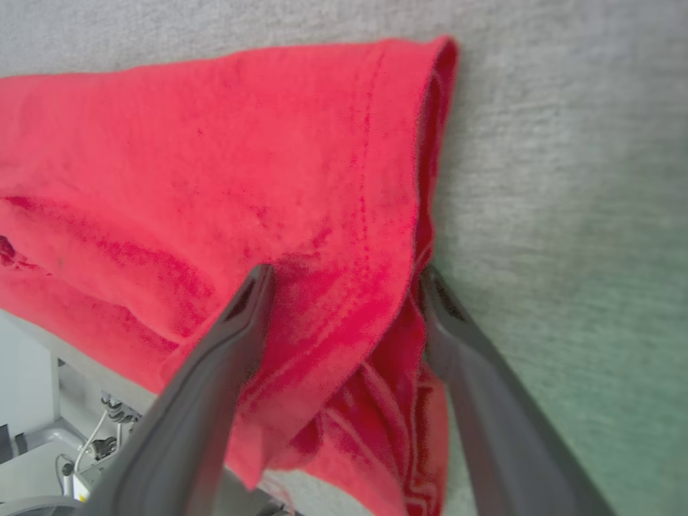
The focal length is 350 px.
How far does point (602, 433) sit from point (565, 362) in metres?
0.02

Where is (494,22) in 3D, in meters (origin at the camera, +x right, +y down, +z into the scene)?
(0.029, -0.045, 0.066)

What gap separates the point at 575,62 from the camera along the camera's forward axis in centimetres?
6.1

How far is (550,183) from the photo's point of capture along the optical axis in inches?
2.70

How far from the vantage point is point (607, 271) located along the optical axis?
0.07 meters

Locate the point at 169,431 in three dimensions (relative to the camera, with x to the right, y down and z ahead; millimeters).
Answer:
(-31, 30, 60)

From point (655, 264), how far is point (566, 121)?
0.03m

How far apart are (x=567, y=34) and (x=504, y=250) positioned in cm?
4.2

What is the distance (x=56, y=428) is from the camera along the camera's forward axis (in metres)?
1.01

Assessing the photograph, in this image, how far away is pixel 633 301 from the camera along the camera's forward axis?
0.215 feet

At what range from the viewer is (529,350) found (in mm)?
80

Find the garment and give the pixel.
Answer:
(205, 158)

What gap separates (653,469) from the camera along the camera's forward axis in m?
0.07

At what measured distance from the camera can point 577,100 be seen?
6.2 cm
